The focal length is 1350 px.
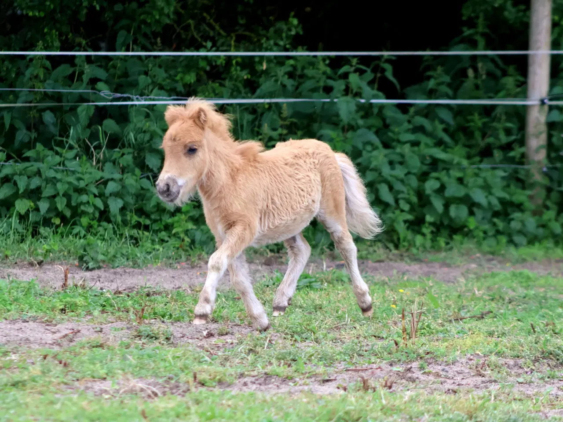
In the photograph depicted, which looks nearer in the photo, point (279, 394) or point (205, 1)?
point (279, 394)

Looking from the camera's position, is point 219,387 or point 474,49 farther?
point 474,49

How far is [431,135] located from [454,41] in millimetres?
1978

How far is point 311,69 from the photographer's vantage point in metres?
19.0

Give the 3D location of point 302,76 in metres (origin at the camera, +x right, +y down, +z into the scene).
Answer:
(0.31, -2.00, 20.06)

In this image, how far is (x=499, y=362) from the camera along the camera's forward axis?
9242 millimetres

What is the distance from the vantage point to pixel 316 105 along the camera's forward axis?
18.5 meters

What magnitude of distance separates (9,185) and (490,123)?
27.0ft

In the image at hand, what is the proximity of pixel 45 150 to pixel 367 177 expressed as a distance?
14.0ft

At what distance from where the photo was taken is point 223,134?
10945 mm

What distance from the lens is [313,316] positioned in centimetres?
1121

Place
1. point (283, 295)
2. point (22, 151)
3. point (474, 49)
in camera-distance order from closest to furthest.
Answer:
point (283, 295) < point (22, 151) < point (474, 49)

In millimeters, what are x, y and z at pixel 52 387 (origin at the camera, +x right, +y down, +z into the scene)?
(-1222, 938, 7172)

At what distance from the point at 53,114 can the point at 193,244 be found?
2.38 m

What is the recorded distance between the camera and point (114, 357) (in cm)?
828

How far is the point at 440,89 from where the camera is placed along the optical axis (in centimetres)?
1977

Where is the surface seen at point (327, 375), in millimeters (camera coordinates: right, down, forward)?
(287, 1030, 8422)

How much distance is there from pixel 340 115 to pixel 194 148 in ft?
26.1

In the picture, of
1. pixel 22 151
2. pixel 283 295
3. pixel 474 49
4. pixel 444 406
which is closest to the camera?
pixel 444 406

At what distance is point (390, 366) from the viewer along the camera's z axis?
893 cm

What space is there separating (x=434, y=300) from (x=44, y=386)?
4986 millimetres

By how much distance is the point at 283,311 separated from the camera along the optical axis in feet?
38.0

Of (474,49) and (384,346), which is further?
(474,49)
